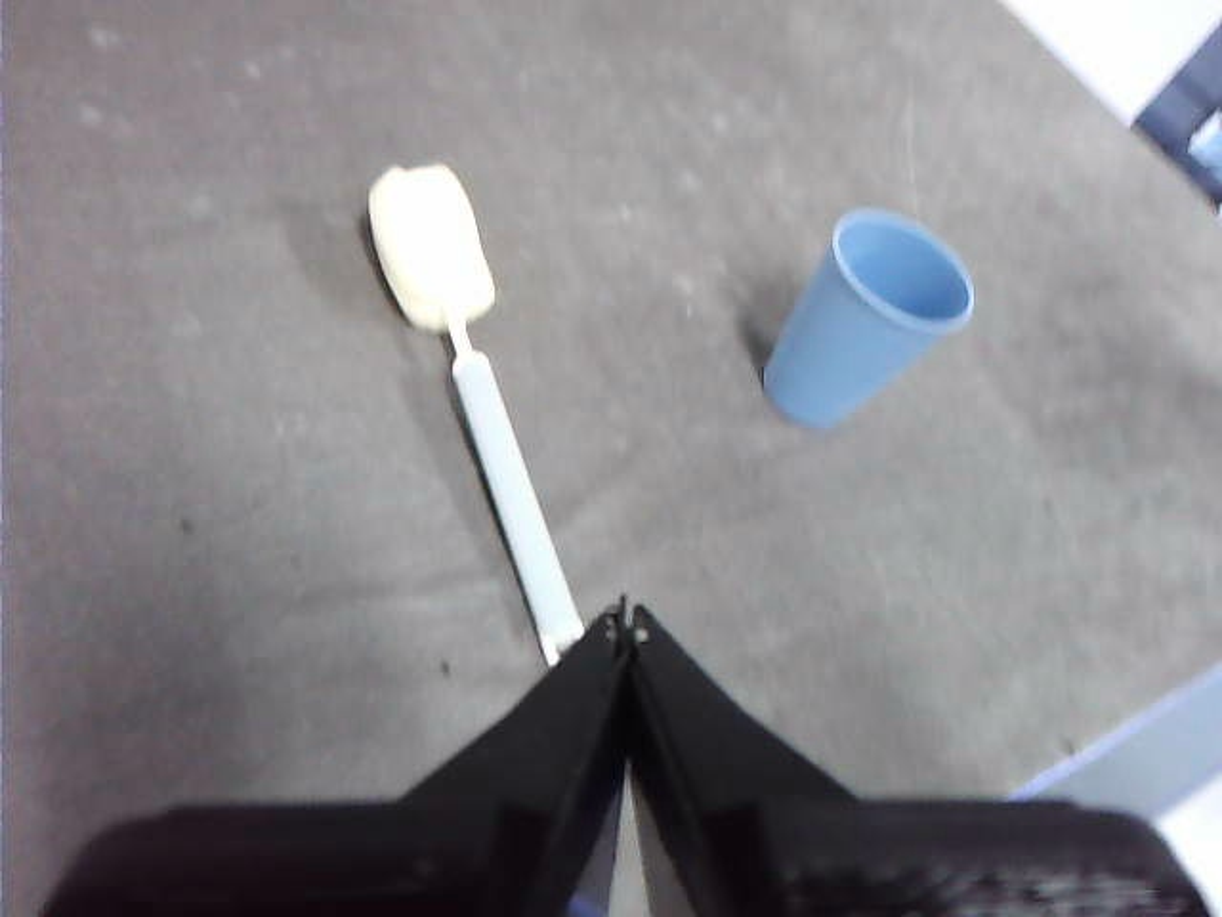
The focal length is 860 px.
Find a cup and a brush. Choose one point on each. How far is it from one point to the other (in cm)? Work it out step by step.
Cup: at (867, 318), depth: about 42.8 cm
Brush: at (497, 447), depth: about 41.1 cm
Offset across the image: about 19.1 cm
Depth offset = 42.8 - 41.1 = 1.7 cm
Straight-line distance = sqrt(offset across the image^2 + depth offset^2) = sqrt(19.1^2 + 1.7^2) = 19.2 cm
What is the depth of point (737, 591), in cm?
43.1
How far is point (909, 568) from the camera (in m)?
0.477
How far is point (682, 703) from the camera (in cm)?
9.9
